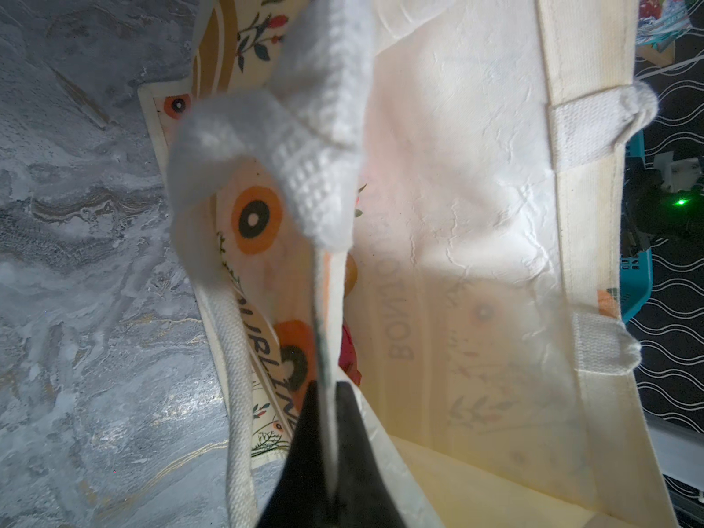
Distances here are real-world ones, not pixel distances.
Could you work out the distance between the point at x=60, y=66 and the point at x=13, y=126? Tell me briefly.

Roughly 2.3 in.

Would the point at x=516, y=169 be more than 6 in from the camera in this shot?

yes

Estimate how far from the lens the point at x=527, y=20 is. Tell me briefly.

Approximately 6.2 in.

